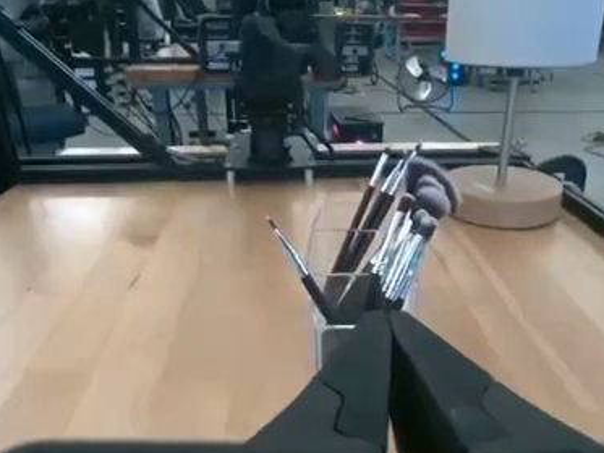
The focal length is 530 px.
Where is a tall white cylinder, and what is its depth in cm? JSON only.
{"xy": [525, 12], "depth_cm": 50.0}
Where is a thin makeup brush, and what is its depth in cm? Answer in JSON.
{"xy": [321, 303], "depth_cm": 32.8}
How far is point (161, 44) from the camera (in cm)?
233.2
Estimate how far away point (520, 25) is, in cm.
50.6
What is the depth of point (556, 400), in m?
0.354
